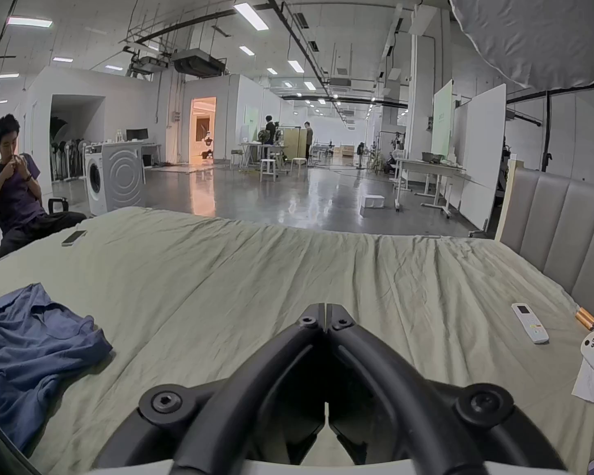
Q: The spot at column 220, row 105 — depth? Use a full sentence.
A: The distance from the camera to the spot at column 220, row 105 is 621.3 cm.
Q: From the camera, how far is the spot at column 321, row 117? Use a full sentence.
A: Measured from the camera, the spot at column 321, row 117 is 648.8 cm away.
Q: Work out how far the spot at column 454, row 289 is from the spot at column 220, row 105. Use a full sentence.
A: The distance of the spot at column 454, row 289 from the spot at column 220, row 105 is about 762.1 cm.
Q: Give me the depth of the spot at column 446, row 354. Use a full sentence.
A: The camera is separated from the spot at column 446, row 354 by 33.4 cm.
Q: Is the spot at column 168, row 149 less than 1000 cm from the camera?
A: Yes
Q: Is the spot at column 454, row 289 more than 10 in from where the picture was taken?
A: Yes
